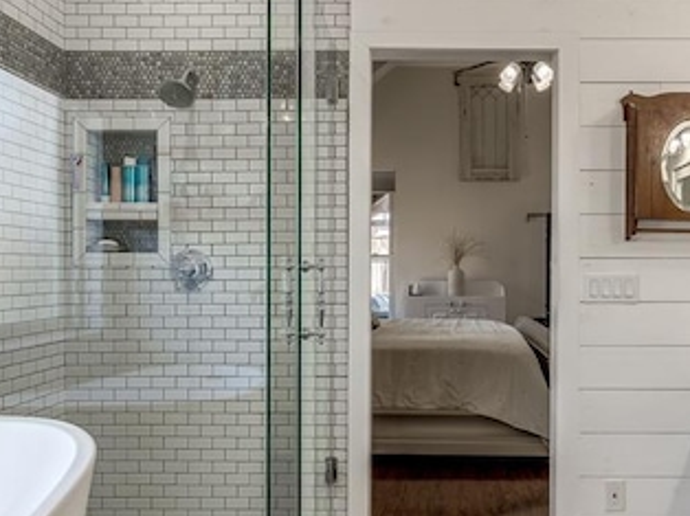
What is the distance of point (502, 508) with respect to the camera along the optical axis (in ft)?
10.3

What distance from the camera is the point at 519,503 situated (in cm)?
318

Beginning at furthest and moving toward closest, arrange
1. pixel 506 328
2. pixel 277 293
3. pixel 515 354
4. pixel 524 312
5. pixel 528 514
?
1. pixel 524 312
2. pixel 506 328
3. pixel 515 354
4. pixel 528 514
5. pixel 277 293

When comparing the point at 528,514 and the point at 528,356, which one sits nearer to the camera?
the point at 528,514

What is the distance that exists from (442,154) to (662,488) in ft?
17.1

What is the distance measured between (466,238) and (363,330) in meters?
4.70

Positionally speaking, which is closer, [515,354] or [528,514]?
[528,514]

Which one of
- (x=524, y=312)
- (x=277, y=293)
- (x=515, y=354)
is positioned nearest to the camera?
(x=277, y=293)

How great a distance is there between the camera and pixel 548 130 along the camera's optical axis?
7.04 metres

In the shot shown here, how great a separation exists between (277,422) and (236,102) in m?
1.19

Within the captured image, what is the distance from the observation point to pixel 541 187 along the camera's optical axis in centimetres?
710

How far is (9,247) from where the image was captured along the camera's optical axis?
2384mm

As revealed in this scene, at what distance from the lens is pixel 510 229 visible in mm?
7113

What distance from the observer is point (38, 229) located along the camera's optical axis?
2.44 metres

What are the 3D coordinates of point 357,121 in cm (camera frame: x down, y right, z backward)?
(-56, 7, -267)

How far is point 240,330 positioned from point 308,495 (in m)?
0.66

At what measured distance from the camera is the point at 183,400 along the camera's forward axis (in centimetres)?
250

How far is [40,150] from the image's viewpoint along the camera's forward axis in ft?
8.05

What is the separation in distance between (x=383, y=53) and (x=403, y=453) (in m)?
2.33

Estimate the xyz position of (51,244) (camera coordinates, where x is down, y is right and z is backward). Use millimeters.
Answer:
(-42, -1036, -2462)

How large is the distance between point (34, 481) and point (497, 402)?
2730 millimetres

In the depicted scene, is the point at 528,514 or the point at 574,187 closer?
the point at 574,187

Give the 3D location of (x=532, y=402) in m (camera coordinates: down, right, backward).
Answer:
(0.86, 1.12, -3.66)
